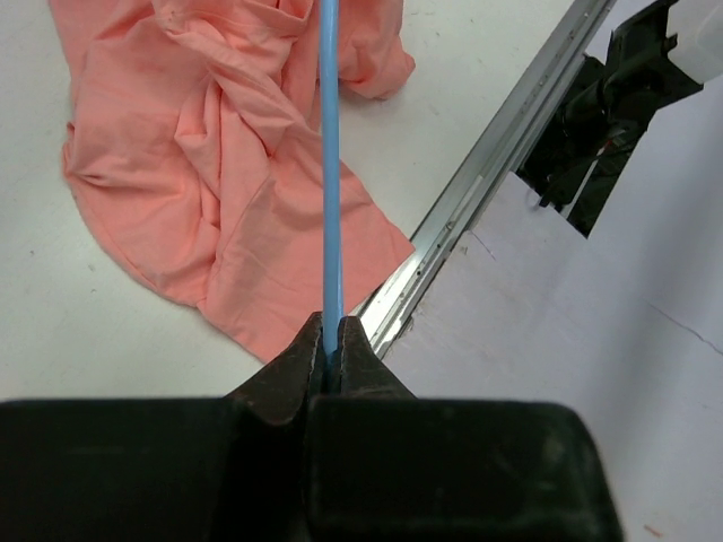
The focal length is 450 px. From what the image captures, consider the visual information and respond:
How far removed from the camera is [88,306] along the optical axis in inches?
13.90

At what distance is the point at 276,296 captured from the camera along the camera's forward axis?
0.393 m

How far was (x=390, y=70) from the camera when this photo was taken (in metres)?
0.403

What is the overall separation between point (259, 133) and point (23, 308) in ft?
0.756

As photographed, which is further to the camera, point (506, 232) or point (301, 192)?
point (506, 232)

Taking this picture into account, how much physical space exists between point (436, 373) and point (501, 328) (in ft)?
0.279

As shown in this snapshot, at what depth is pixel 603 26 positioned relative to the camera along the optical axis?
0.562 metres

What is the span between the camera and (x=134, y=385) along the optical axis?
352mm

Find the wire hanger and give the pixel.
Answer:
(329,171)

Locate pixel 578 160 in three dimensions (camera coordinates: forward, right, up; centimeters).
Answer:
(50.8, 26.1, 13.2)

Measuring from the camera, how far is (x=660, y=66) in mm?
372

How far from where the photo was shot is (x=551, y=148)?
1.648 ft

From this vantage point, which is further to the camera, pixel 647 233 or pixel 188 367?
pixel 647 233

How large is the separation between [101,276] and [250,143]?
0.535 ft

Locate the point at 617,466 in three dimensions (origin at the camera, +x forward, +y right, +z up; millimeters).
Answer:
(460, 277, -201)

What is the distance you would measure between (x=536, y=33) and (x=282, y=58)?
1.134 ft

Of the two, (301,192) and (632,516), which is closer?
(301,192)

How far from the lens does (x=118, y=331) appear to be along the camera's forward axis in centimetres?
35.5
